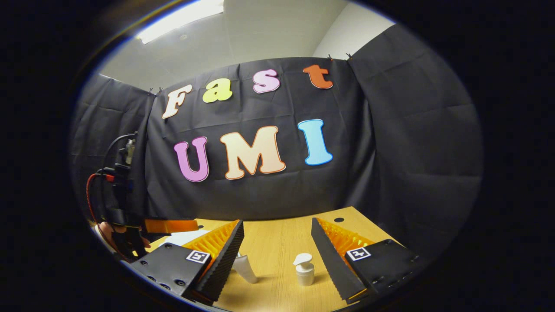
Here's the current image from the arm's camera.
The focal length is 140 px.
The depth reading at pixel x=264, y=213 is 31.7 inches.
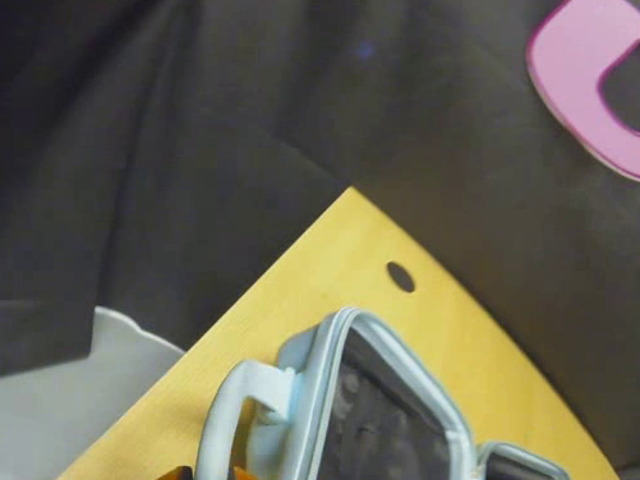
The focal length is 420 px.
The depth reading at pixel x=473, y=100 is 21.2 inches.
